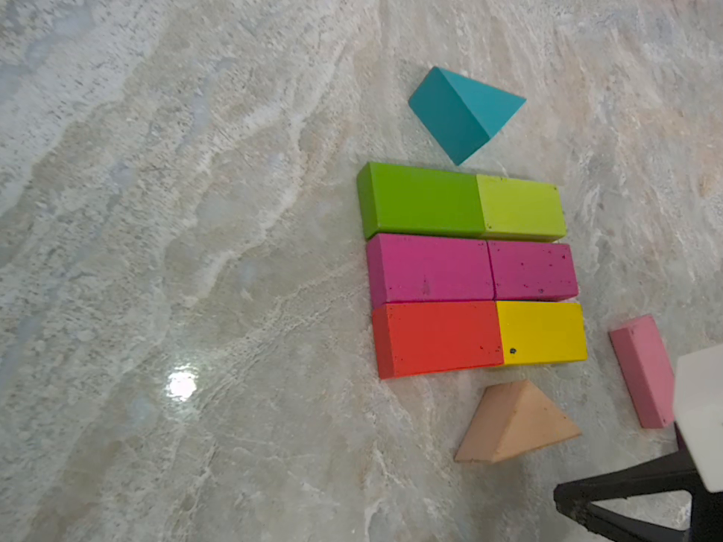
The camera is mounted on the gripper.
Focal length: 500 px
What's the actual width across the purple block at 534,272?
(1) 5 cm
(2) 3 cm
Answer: 2
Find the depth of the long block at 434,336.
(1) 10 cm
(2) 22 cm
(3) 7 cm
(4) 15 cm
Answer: 2
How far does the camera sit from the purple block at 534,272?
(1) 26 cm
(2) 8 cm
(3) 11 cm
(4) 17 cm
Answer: 1
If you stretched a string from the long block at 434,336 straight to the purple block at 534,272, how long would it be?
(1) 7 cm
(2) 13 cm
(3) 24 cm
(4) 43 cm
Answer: 1
